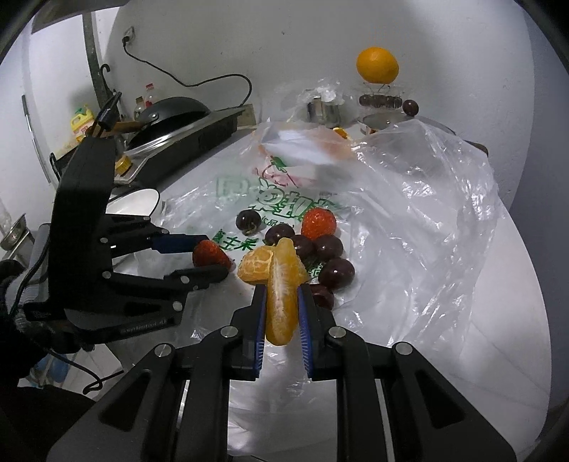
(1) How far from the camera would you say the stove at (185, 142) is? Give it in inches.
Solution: about 16.5 inches
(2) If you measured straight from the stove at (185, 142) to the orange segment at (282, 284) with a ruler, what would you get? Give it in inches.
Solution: about 17.2 inches
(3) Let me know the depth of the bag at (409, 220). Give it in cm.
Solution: about 15.3 centimetres
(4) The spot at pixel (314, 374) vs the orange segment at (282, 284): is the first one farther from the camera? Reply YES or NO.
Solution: NO
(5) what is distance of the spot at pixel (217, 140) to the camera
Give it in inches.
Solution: about 20.9 inches
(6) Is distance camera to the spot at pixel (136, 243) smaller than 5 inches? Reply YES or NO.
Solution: NO
